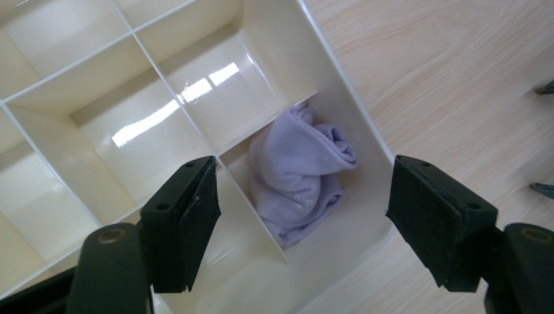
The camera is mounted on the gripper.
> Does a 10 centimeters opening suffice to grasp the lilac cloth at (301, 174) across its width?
Yep.
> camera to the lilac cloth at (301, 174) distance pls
It's roughly 13.9 centimeters from the lens.
